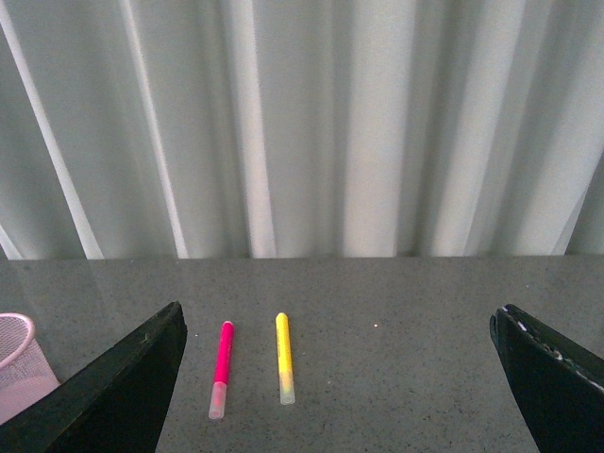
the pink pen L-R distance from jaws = Left by 100 mm.
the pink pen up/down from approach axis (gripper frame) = Down by 284 mm.
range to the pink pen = 422 mm.
